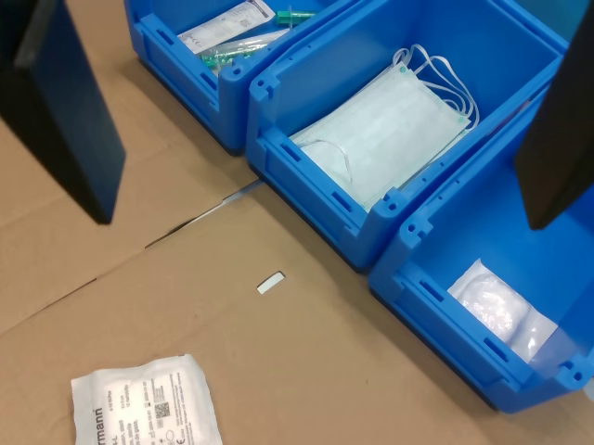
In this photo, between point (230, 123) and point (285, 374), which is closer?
point (285, 374)

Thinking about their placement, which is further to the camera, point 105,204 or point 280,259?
point 280,259

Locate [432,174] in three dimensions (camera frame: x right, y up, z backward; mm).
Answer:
(94, 33, -405)

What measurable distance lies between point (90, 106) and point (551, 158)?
85 millimetres

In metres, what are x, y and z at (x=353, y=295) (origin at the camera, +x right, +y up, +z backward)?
(0.044, -0.062, -0.474)

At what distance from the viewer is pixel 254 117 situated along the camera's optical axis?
44.8 centimetres

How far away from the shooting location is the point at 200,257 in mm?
457

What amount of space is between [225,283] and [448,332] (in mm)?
172

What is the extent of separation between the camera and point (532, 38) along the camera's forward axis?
0.496m

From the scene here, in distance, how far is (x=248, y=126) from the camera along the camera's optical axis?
1.531 feet

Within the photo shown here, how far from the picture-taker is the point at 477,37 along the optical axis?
529 mm

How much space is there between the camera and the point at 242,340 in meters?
0.427

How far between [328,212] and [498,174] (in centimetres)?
20.1

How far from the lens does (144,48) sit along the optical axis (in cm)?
52.1

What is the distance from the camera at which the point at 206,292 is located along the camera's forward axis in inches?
17.37

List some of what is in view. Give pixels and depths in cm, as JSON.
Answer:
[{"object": "bin", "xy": [436, 311], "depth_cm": 41.9}]

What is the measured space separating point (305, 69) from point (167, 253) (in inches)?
7.19

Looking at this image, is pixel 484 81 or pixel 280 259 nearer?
pixel 280 259
